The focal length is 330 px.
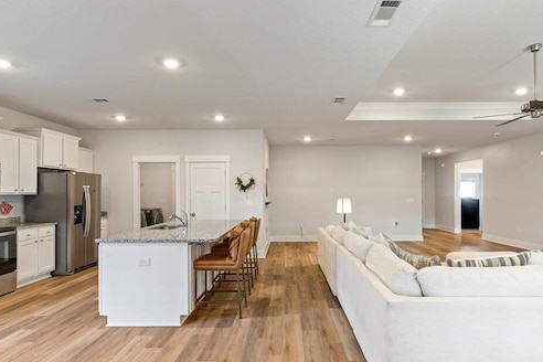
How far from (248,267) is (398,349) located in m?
3.20

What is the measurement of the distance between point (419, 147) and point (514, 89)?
4152 mm

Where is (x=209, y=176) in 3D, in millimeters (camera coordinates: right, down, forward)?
(-1214, -90, 6638)

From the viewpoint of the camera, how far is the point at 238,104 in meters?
4.80

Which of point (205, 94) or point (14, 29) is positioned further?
point (205, 94)

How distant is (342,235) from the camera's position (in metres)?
4.10

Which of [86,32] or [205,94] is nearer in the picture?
[86,32]

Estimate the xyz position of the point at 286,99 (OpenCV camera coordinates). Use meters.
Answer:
(0.21, -1.09, 4.55)

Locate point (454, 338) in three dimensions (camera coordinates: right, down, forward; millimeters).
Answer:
(1076, 926, 1888)

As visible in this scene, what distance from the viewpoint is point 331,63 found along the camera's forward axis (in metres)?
3.24

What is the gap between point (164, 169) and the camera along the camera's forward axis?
31.1 ft

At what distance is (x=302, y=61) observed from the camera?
321 cm

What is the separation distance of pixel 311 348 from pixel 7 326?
9.94 feet

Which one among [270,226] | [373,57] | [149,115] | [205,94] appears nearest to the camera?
[373,57]

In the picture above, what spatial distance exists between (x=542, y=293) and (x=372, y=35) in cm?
214

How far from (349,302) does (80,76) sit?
3.70m

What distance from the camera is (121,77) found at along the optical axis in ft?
12.5

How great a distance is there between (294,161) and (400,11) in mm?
6819

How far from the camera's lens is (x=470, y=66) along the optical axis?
3.95m

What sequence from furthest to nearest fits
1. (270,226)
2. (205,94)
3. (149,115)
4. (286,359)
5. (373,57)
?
(270,226), (149,115), (205,94), (373,57), (286,359)

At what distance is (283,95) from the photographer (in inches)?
171

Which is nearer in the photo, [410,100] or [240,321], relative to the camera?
[240,321]

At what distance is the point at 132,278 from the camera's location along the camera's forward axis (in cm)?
338
